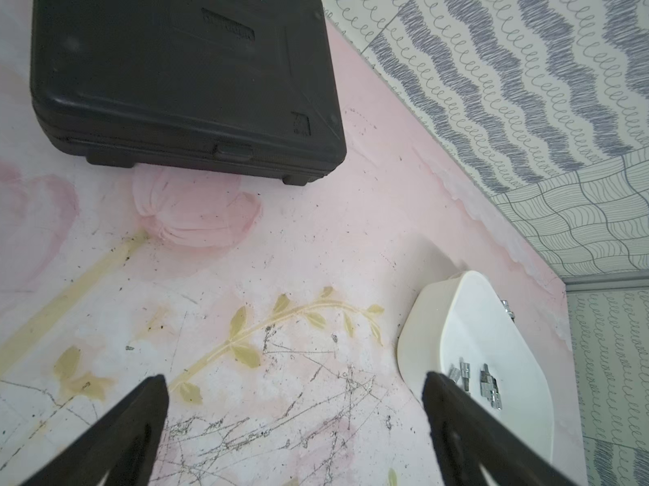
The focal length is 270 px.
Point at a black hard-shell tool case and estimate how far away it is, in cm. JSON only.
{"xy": [182, 83], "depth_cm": 18.6}
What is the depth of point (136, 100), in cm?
16.7
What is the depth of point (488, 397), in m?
0.401
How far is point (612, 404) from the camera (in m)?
0.600
